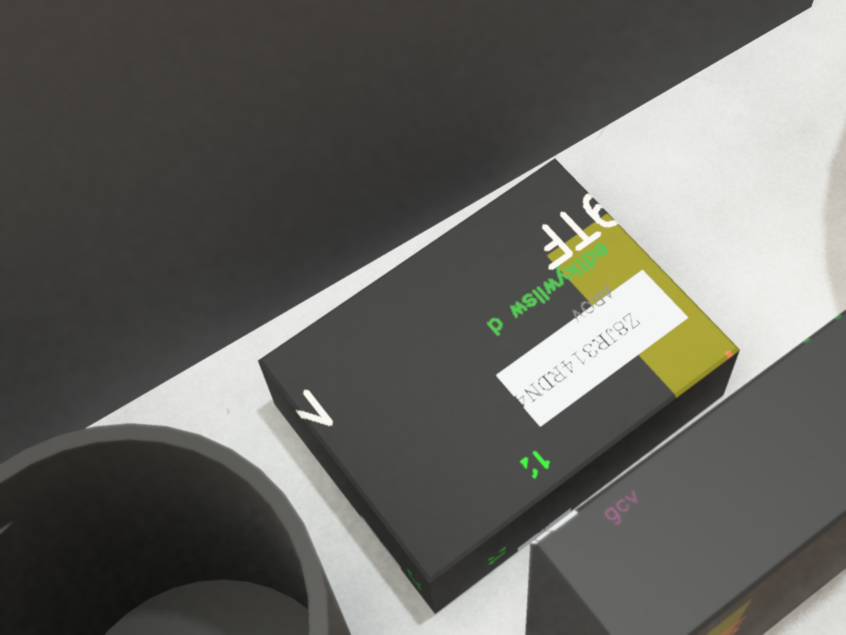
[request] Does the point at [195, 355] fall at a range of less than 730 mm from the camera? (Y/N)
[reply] Y.
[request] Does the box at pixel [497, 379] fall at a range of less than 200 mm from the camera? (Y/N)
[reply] N.
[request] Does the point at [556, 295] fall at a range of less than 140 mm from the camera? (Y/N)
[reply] N.
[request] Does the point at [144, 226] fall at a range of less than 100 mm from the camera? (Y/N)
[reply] N.
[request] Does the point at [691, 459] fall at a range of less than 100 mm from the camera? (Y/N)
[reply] N.
